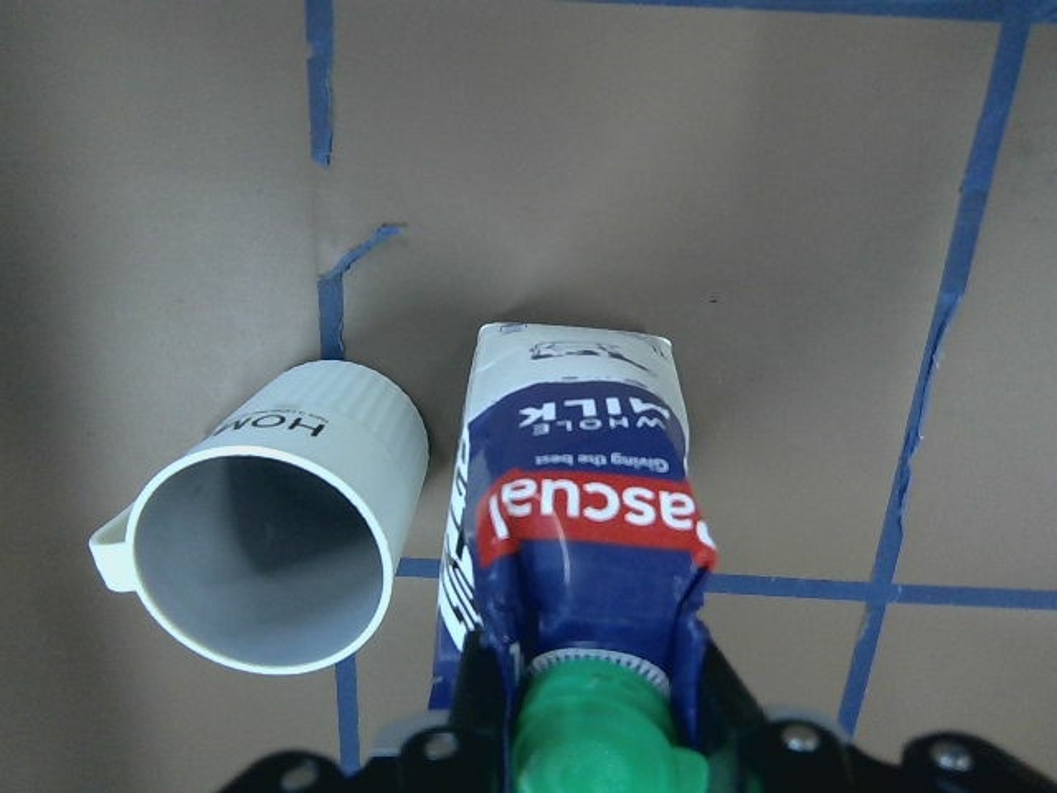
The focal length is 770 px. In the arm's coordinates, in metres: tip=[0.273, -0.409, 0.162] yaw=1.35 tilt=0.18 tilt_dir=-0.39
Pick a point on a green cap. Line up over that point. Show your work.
Green cap: pixel (592, 731)
Spot straight below the gripper: (588, 673)
Error right in the image ≈ -0.001 m
Error up in the image ≈ 0.007 m (as if seen from straight overhead; perspective puts the point's pixel below the landing spot)
Image right, in the arm's axes = (cos(yaw), sin(yaw)) = (cos(1.35), sin(1.35)) = (0.219, 0.976)
Image up, in the arm's axes = (-sin(yaw), cos(yaw)) = (-0.976, 0.219)
Move = error right × image right + error up × image up = -0.001 × (0.219, 0.976) + 0.007 × (-0.976, 0.219) = (-0.007, 0.001) m
Target = tip + move = (0.273, -0.409) + (-0.007, 0.001) = (0.266, -0.408) m
Length of the move = √((-0.007)² + 0.001²) = 0.007 m
Lined up to begin with (within 0.02 m)? 0.007 < 0.02, so yes
